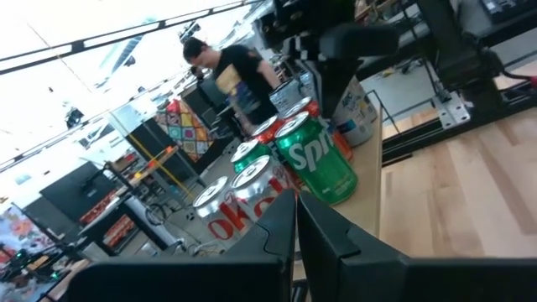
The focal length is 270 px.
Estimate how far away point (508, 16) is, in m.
0.683
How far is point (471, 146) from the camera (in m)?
0.510
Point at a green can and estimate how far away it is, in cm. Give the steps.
Location: (304, 143)
Edge pixels: (299, 174), (334, 147)
Span in pixels = √((334 − 299)² + (174 − 147)²) = 44 px
True span ≈ 5.7 cm
Depth = focal length × true span / span in pixels = 270 × 5.7 / 44 = 35.0 cm
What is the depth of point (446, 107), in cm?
62.5
